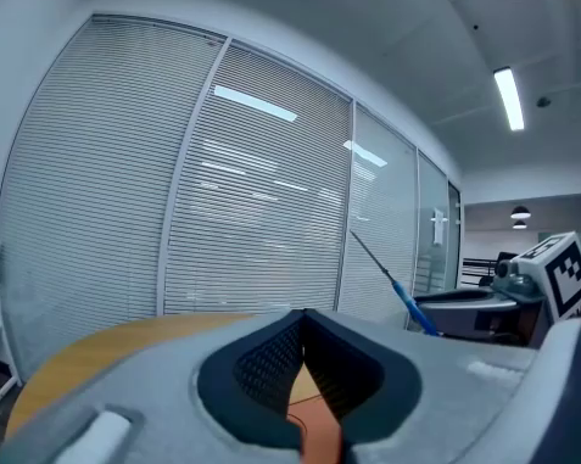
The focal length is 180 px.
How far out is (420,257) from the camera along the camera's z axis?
1.872 metres

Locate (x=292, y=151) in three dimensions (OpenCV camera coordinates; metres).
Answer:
(0.010, -0.516, 1.114)

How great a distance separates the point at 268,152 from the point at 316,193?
402mm

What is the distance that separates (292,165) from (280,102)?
447 millimetres

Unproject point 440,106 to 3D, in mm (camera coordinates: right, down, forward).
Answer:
(2390, -2022, 2021)

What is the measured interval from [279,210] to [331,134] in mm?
732

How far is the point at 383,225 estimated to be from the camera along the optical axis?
151.8 cm

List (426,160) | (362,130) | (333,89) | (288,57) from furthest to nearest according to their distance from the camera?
(426,160) > (362,130) > (333,89) > (288,57)

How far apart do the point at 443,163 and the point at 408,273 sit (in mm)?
2082

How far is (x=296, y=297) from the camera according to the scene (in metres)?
1.140

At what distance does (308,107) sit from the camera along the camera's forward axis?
116.2 cm

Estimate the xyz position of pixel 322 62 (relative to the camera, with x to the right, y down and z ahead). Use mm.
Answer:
(246, -1475, 1220)

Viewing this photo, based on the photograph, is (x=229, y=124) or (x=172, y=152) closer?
(x=172, y=152)

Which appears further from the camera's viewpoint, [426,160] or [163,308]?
[426,160]

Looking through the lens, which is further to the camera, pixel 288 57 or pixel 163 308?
pixel 288 57

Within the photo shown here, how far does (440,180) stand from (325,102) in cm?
220.8

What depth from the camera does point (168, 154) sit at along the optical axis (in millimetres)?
804

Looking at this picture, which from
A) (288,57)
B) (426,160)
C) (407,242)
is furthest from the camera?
(426,160)

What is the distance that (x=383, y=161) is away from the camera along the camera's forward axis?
152.9 cm

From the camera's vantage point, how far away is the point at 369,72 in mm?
1494

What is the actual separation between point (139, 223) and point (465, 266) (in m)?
5.001

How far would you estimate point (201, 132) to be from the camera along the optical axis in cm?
86.6

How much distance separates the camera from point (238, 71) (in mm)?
926
